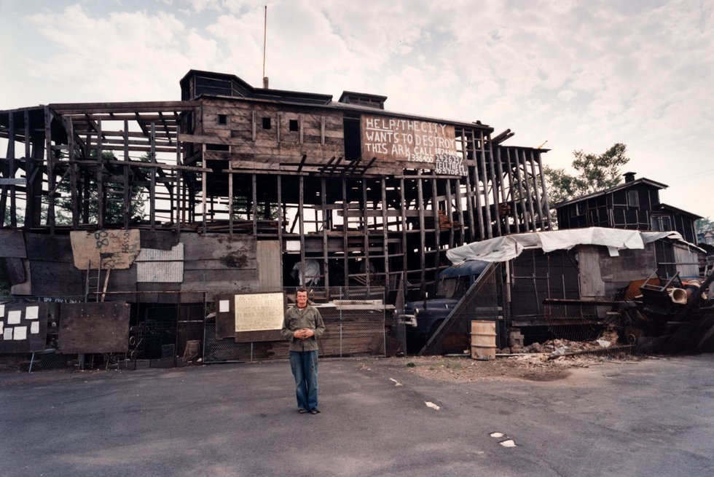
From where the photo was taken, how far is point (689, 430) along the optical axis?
527 cm

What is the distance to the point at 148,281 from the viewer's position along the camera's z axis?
47.0ft

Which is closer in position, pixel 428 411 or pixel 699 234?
pixel 428 411

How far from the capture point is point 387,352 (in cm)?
1248

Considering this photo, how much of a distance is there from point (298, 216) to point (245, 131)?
435 cm

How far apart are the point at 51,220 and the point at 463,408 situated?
14.8 metres

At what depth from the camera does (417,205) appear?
21422 mm

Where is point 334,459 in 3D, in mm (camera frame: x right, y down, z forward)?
(-253, 2436, 4414)

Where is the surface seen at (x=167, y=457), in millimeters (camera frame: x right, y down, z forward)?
(-2146, 2480, 4523)

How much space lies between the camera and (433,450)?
4.64 metres

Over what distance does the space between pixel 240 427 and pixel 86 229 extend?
12.2m

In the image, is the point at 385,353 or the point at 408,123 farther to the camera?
the point at 408,123

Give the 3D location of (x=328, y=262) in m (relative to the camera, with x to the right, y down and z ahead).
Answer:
(-1.32, 1.11, 18.41)

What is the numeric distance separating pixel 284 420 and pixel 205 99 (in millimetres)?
15180

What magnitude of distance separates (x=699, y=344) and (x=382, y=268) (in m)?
12.7

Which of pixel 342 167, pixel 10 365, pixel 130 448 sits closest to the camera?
pixel 130 448

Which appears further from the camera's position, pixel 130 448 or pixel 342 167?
pixel 342 167

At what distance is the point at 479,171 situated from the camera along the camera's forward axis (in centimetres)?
2202

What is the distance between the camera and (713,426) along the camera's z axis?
5.45 meters

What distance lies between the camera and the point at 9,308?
11328 millimetres

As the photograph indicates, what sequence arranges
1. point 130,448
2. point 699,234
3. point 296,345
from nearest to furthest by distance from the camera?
point 130,448, point 296,345, point 699,234

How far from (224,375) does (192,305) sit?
446 centimetres

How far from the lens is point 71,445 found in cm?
504
